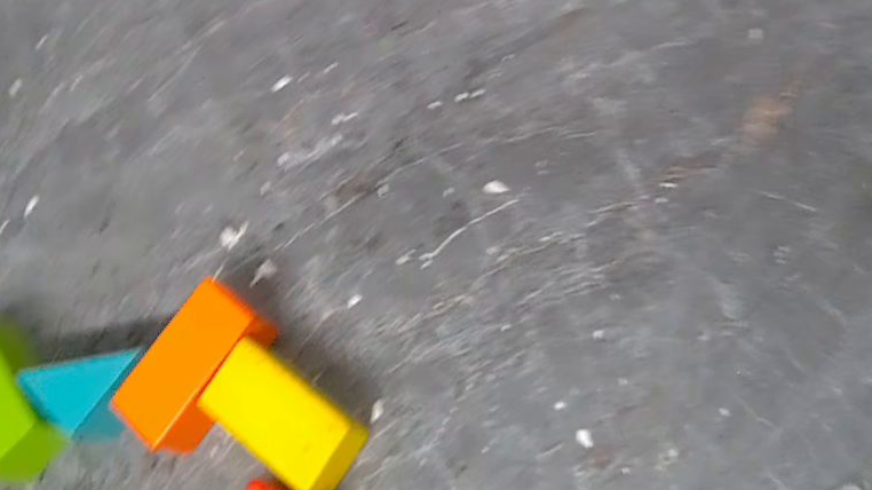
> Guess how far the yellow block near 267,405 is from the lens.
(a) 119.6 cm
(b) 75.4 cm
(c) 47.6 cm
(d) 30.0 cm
(d) 30.0 cm
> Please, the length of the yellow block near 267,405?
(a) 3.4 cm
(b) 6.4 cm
(b) 6.4 cm
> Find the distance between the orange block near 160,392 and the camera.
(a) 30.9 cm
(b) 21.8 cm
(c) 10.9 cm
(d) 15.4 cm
(a) 30.9 cm
